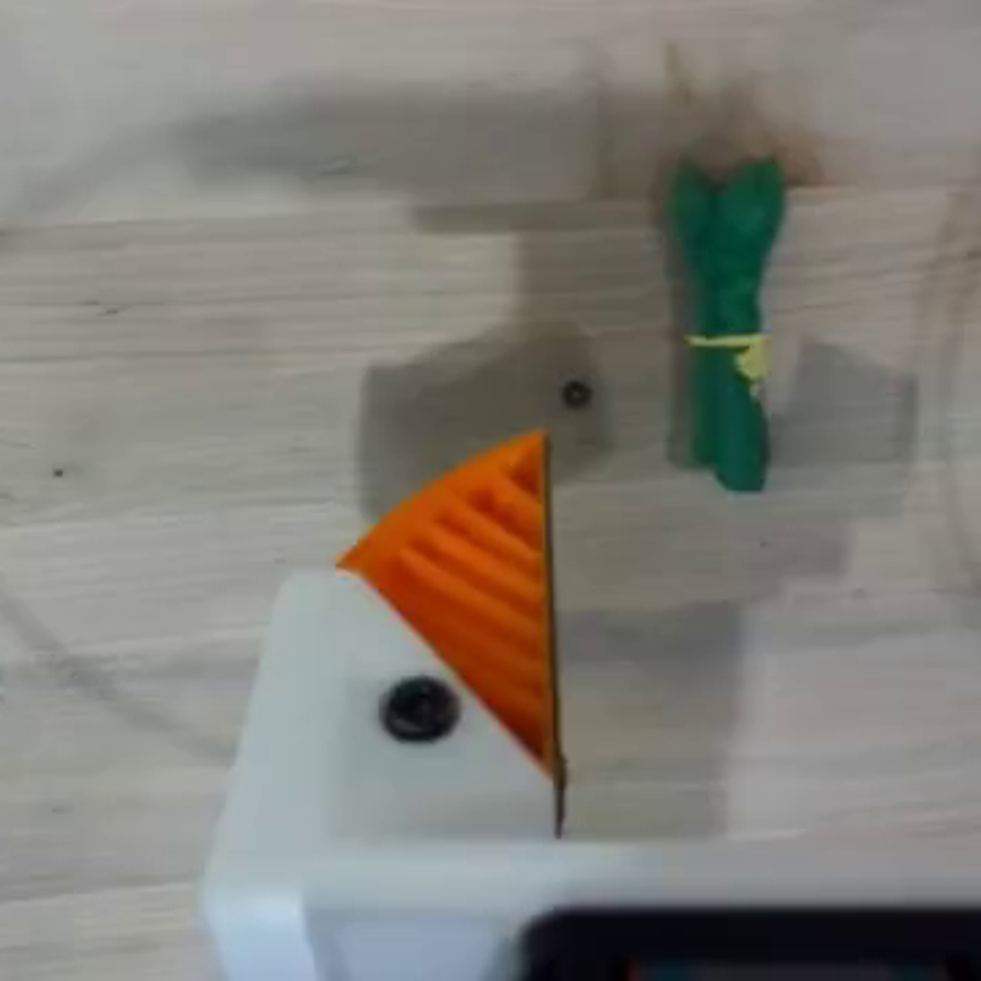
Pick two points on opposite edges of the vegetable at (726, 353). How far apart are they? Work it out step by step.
Real size ≈ 9.9 cm
Edges: (726, 173), (726, 489)
Size in the image = 489 - 173 = 316 px
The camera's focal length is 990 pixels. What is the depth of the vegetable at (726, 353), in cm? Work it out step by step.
Distance from the camera = focal length × real size / size in the image = 990 × 9.9 / 316 = 31.0 cm
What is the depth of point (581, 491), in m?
0.336
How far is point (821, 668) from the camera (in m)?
0.352
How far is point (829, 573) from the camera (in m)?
0.347
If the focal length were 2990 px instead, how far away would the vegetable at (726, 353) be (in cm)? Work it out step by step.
Distance from the camera = focal length × real size / size in the image = 2990 × 9.9 / 316 = 93.7 cm
